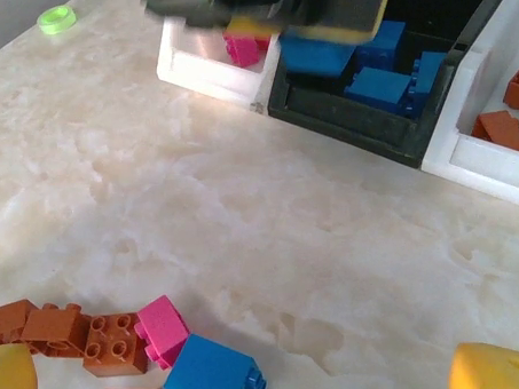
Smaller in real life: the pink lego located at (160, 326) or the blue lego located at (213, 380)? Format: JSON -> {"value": "pink lego"}
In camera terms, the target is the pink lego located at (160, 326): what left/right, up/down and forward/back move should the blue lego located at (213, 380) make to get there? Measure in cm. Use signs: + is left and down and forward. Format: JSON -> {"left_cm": 3.1, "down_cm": -2.0, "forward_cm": 2.4}
